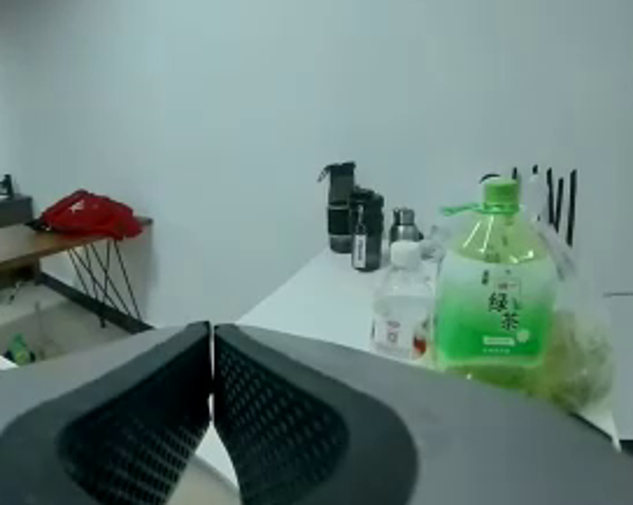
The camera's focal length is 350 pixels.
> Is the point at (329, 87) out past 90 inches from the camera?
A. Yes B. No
B. No
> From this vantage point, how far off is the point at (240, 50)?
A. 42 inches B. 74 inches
A. 42 inches
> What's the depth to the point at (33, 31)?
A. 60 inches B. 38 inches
A. 60 inches
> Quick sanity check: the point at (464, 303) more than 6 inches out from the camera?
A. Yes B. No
A. Yes
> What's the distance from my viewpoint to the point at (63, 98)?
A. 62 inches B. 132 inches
A. 62 inches
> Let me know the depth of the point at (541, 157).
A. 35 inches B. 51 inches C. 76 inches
A. 35 inches
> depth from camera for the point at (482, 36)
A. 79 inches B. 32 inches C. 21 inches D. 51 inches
B. 32 inches
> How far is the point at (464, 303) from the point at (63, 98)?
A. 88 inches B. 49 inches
A. 88 inches
